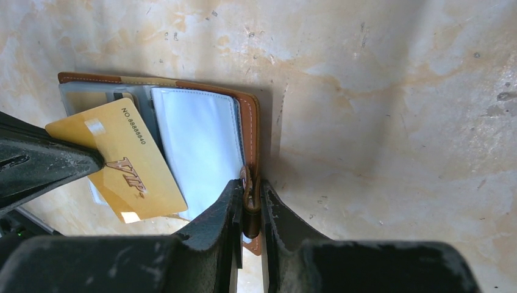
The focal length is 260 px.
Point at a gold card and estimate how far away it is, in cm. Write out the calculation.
Location: (135, 184)
Endpoints: (86, 110), (145, 218)
Span in the image = √((145 − 86)² + (218 − 110)²) = 123 px
Actual span ≈ 8.4 cm
Distance from the camera = focal length × actual span ÷ span in the image = 260 × 8.4 ÷ 123 = 17.8 cm
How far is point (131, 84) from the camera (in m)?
0.159
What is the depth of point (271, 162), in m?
0.144
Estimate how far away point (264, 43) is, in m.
0.121
